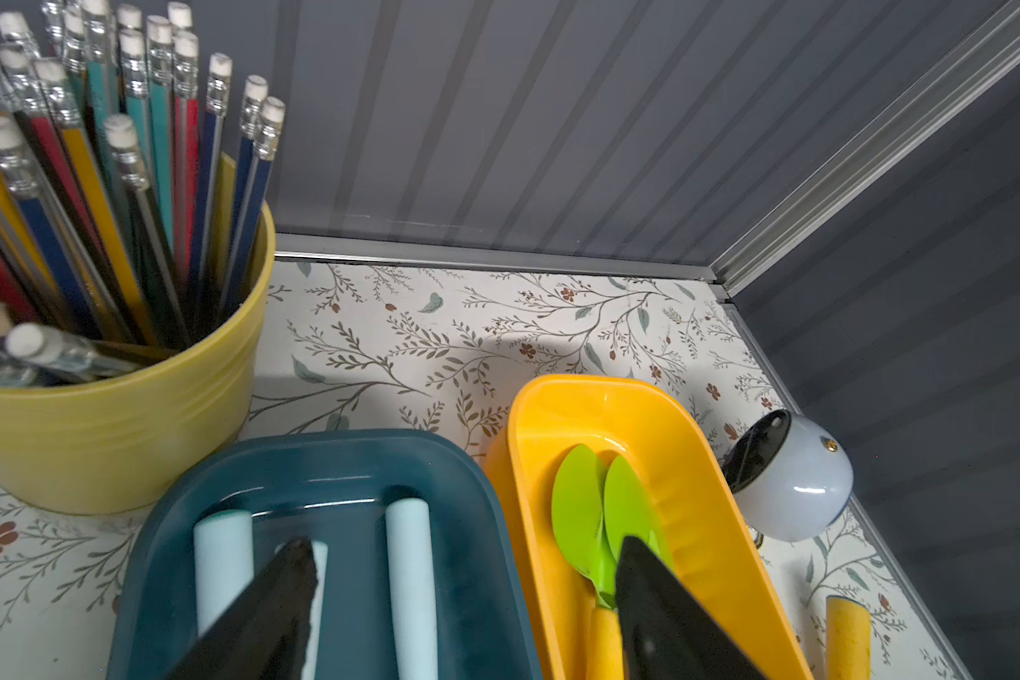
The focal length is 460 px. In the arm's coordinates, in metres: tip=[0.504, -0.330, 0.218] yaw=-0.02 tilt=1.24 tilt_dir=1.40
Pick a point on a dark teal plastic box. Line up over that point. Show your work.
Dark teal plastic box: at (318, 484)
Going straight down, the gripper lands at: (302, 668)
Offset right in the picture: about -0.012 m (as if seen from straight overhead; perspective puts the point's pixel right of the landing spot)
Offset up in the picture: about 0.078 m
Picture right, in the arm's axes = (cos(yaw), sin(yaw)) = (cos(-0.02), sin(-0.02)) = (1.000, -0.020)
Picture up, in the arm's axes = (-sin(yaw), cos(yaw)) = (0.020, 1.000)
Move = offset right * picture right + offset up * picture up = -0.012 * (1.000, -0.020) + 0.078 * (0.020, 1.000) = (-0.010, 0.078) m
New position = tip + move = (0.504, -0.330) + (-0.010, 0.078) = (0.494, -0.252) m
Length of the move = sqrt((-0.010)^2 + 0.078^2) = 0.079 m
Already lined up (within 0.02 m)? 0.079 >= 0.02, so no
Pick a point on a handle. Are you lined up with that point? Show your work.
Handle: at (602, 636)
Going straight down, the gripper lands at: (302, 668)
Offset right in the picture: about 0.160 m
Offset up in the picture: about 0.017 m
Picture right, in the arm's axes = (cos(yaw), sin(yaw)) = (cos(-0.02), sin(-0.02)) = (1.000, -0.020)
Picture up, in the arm's axes = (-sin(yaw), cos(yaw)) = (0.020, 1.000)
Move = offset right * picture right + offset up * picture up = 0.160 * (1.000, -0.020) + 0.017 * (0.020, 1.000) = (0.160, 0.014) m
New position = tip + move = (0.504, -0.330) + (0.160, 0.014) = (0.664, -0.316) m
Length of the move = sqrt(0.160^2 + 0.014^2) = 0.161 m
Lined up (within 0.02 m)? 0.161 >= 0.02, so no
